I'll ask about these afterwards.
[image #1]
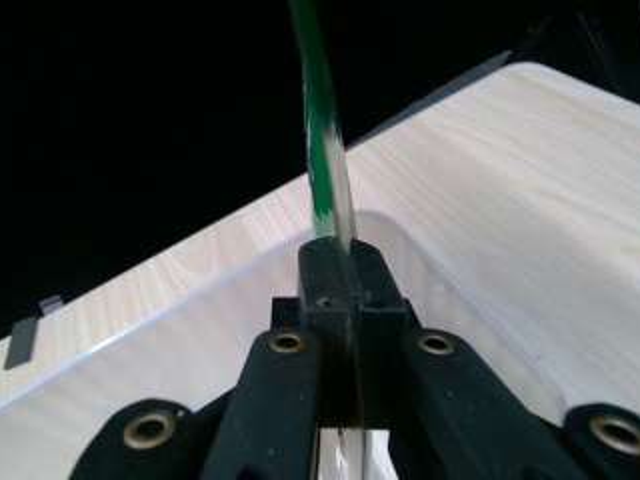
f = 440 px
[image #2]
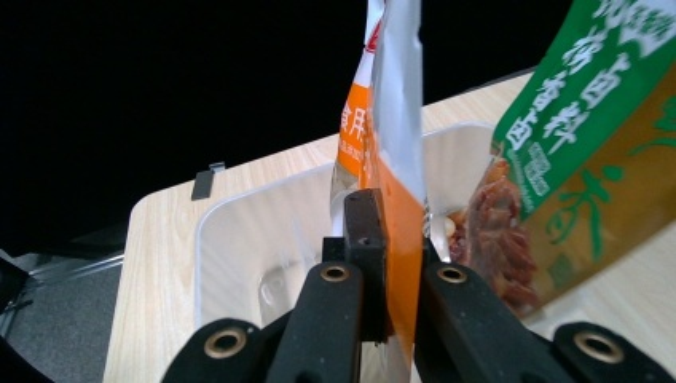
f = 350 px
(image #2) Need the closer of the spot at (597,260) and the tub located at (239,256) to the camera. the spot at (597,260)
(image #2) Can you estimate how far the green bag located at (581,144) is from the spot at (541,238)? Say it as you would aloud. five centimetres
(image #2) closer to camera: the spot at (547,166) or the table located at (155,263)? the spot at (547,166)
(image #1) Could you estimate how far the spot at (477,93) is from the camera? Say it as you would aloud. forty-one centimetres
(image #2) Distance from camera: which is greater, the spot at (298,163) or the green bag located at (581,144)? the spot at (298,163)
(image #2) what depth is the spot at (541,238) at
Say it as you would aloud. seventeen centimetres
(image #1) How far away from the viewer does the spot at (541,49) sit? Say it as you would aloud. one hundred sixteen centimetres
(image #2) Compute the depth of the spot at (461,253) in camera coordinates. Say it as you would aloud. twenty-eight centimetres
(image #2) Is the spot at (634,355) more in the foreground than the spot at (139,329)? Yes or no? yes
